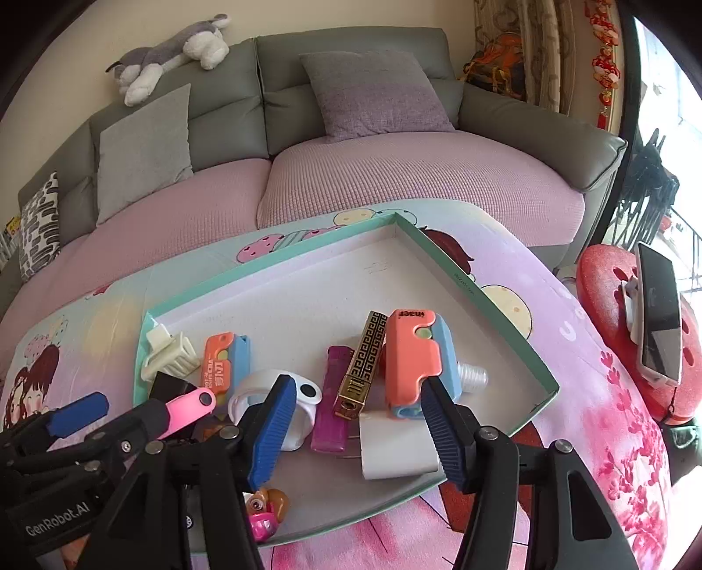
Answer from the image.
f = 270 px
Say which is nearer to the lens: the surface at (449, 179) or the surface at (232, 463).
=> Looks like the surface at (232, 463).
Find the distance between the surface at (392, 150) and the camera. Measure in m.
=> Estimated at 0.526 m.
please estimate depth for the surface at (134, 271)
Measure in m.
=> About 0.360 m from the camera.
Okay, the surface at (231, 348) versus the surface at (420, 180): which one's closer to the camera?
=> The surface at (231, 348).
